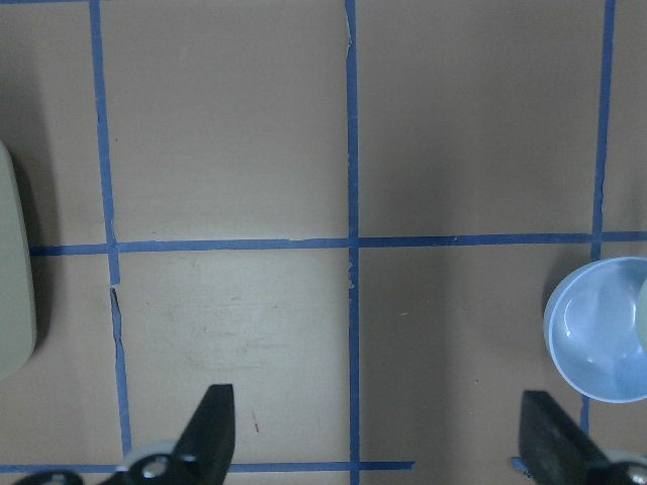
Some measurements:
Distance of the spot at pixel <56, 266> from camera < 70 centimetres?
yes
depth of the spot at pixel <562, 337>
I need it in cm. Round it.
46
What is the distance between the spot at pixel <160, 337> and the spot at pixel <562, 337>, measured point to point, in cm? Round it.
41
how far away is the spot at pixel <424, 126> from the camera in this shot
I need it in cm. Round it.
46
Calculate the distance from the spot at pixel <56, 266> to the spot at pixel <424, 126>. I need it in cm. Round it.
40
